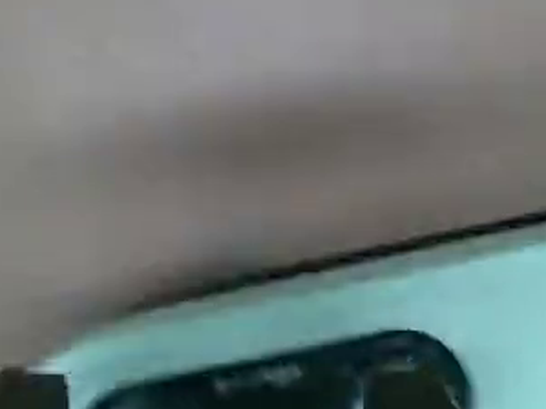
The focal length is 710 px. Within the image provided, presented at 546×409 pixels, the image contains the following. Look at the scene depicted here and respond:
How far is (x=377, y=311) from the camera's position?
23.3cm

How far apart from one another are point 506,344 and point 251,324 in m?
0.08

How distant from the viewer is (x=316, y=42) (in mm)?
273

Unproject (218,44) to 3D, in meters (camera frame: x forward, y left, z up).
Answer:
(0.273, 0.021, 0.063)

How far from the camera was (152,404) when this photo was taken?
23.6 cm

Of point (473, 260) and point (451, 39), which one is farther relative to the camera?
point (451, 39)

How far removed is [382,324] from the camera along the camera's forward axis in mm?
233

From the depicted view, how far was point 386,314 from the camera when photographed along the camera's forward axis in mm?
233

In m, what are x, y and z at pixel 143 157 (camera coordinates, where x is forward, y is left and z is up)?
(0.280, 0.051, 0.019)

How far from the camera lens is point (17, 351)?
292 millimetres

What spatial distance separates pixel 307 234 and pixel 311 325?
0.193ft

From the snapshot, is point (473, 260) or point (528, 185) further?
point (528, 185)

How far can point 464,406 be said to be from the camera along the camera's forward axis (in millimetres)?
238

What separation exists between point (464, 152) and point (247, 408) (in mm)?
129

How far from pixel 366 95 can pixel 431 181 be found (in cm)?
4.3

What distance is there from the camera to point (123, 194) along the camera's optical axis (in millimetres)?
282

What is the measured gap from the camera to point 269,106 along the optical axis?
10.91 inches

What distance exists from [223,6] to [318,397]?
0.15 m

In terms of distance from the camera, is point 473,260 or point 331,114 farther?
point 331,114

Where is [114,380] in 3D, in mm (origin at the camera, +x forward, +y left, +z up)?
(237, 53, -58)

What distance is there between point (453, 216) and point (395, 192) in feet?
0.08
